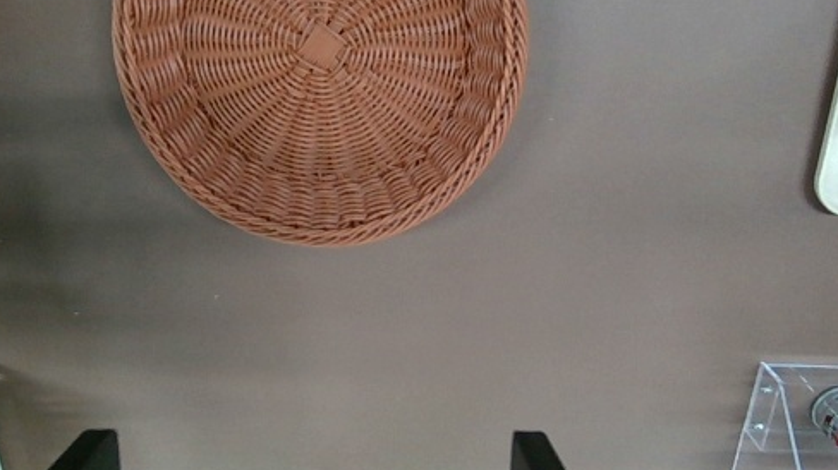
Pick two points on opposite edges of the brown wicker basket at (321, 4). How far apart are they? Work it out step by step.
Actual span: about 29.0 cm
Edges: (114, 30), (526, 30)
Span in the image = 526 - 114 = 412 px
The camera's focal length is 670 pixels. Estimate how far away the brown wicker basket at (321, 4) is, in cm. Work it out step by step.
Depth = focal length * actual span / span in the image = 670 * 29.0 / 412 = 47.2 cm
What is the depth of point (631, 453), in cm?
64.4
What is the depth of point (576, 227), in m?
0.564
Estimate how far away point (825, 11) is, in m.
0.495
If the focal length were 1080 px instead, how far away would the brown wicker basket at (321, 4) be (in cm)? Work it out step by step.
Depth = focal length * actual span / span in the image = 1080 * 29.0 / 412 = 76.0 cm
